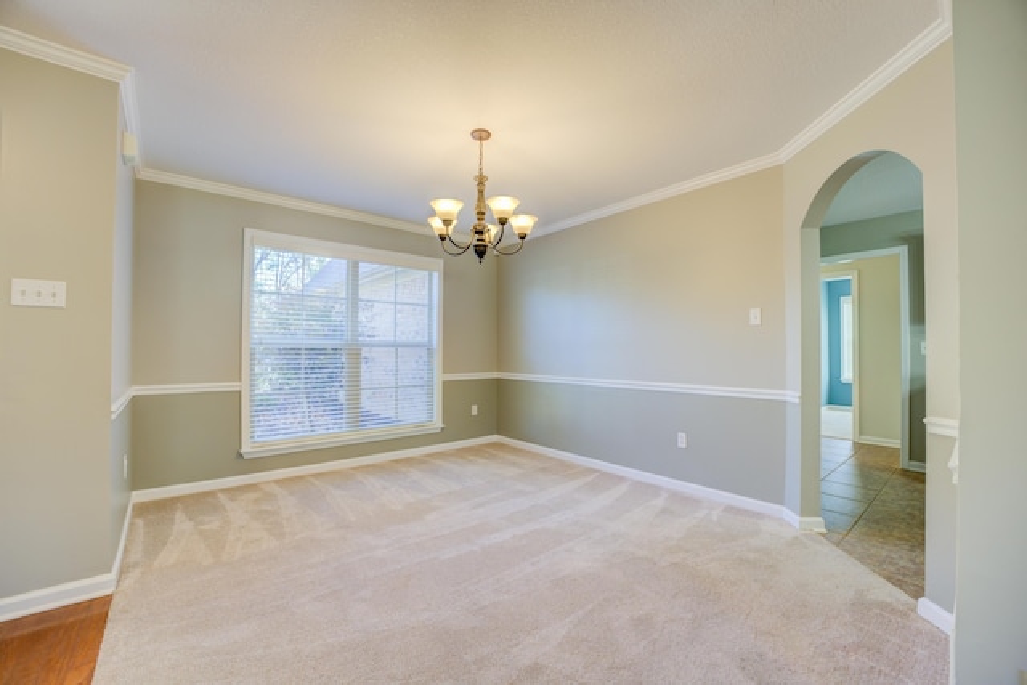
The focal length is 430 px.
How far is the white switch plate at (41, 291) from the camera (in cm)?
186.6
